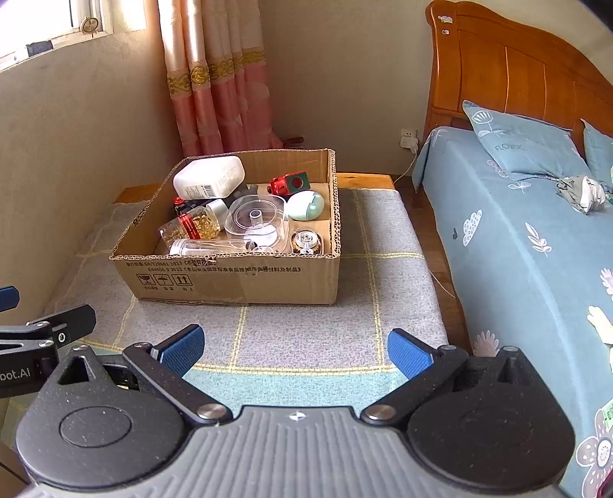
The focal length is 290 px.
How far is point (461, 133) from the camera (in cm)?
96.9
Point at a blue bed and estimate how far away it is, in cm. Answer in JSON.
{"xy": [529, 245], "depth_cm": 51.7}
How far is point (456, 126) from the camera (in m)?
1.02
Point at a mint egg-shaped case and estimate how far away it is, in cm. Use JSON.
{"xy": [305, 205], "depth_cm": 38.4}
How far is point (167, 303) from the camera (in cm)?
32.5
